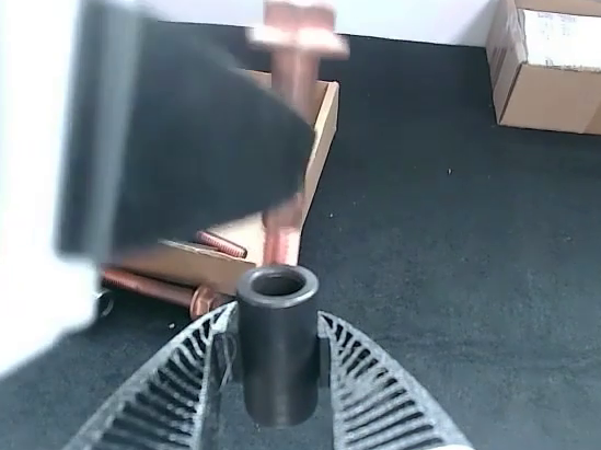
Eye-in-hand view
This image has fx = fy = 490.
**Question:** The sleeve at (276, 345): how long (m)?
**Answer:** Roughly 0.041 meters

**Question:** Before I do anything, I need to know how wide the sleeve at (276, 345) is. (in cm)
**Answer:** Roughly 2.0 centimeters

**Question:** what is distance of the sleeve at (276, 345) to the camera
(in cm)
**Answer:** Roughly 11.5 centimeters

